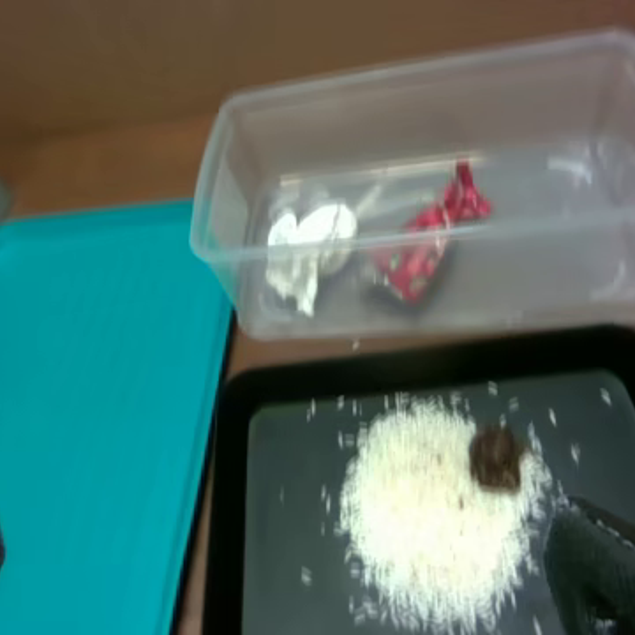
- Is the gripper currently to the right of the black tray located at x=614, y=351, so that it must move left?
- No
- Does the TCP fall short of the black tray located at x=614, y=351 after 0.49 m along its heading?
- No
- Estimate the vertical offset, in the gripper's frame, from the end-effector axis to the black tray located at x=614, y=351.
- 0.097 m down
